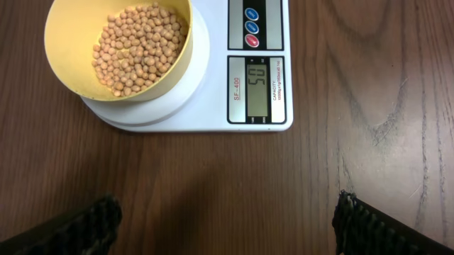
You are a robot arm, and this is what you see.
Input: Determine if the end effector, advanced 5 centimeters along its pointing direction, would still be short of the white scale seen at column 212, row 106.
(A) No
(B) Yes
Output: B
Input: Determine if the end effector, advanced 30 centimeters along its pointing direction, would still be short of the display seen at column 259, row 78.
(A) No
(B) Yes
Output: A
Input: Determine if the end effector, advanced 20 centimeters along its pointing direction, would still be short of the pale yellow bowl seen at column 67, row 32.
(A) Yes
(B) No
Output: B
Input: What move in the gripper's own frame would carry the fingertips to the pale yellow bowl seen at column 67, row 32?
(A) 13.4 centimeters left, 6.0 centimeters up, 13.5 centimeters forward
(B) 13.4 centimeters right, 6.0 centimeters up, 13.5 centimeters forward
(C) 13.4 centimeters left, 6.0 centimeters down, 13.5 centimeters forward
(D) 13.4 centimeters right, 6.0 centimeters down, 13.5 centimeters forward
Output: A
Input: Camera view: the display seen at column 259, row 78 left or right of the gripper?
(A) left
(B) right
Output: B
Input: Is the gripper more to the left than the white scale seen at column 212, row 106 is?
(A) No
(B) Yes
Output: A
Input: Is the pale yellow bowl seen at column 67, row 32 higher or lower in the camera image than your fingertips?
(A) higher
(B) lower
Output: A
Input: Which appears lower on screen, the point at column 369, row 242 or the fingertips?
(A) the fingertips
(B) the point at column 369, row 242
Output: B
